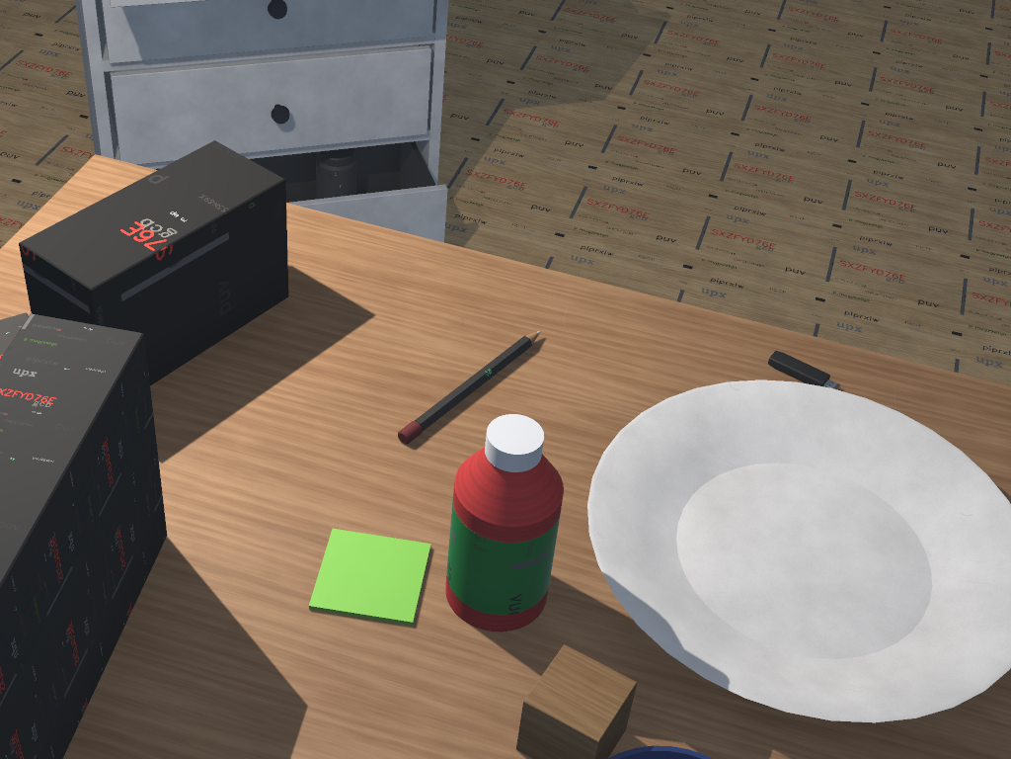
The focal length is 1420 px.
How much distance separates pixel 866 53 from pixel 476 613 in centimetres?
241.0

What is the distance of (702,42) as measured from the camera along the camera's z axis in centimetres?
290.9

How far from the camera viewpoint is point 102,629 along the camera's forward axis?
2.431 ft

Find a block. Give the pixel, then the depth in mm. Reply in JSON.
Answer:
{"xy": [576, 710], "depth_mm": 712}

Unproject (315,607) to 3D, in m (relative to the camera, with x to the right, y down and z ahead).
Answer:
(-0.107, 0.128, 0.797)

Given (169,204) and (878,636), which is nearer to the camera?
(878,636)

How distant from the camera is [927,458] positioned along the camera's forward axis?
0.905 meters

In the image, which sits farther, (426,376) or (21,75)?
(21,75)

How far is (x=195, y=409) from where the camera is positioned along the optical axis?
0.910 m

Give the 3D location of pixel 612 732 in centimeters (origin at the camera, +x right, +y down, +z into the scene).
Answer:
(5.5, 18.0, 72.3)

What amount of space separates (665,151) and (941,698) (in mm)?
1922

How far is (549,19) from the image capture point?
2.930 m

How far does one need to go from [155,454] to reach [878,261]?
5.981ft

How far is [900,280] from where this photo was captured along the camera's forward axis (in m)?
2.357

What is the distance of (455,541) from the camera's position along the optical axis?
771 millimetres

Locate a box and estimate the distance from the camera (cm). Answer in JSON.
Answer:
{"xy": [169, 256], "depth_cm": 87.7}

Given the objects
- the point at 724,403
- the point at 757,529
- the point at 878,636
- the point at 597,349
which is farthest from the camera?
the point at 597,349

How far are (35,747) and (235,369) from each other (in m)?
0.327

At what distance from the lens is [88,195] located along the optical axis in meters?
1.072
